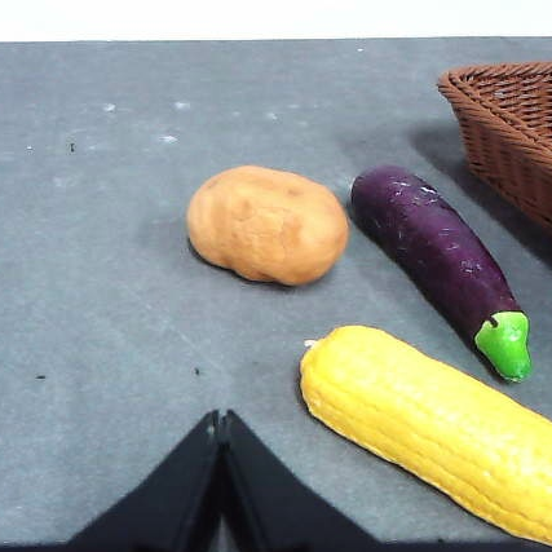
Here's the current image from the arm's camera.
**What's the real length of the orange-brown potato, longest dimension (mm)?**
91 mm

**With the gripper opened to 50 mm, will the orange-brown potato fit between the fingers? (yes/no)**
No

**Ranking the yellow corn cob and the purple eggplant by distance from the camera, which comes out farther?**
The purple eggplant

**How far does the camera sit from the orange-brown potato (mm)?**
300 mm

